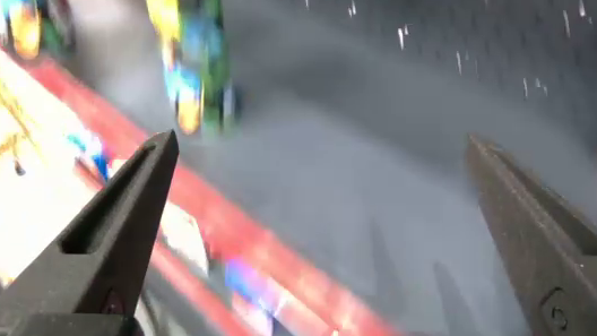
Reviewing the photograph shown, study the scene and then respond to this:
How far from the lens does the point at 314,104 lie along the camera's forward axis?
40.0 cm

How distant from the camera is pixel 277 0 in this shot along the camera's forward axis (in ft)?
1.772

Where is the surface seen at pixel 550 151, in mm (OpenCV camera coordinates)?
(248, -17, 359)

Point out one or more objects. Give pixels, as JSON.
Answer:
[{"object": "red price strip", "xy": [218, 233]}]

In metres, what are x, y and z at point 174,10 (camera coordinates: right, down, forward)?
(-0.098, -0.125, 0.283)

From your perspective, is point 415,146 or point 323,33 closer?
point 415,146

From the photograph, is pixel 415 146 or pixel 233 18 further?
pixel 233 18

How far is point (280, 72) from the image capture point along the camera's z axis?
43.3 cm

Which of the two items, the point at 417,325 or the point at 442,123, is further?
the point at 442,123

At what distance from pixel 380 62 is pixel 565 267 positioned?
40.1 cm

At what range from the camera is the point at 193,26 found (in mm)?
296

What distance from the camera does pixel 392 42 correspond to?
0.456 metres

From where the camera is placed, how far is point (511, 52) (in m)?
0.379

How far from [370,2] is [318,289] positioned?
34.7 centimetres

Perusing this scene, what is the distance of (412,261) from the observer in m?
0.290

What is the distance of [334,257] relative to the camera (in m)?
0.292
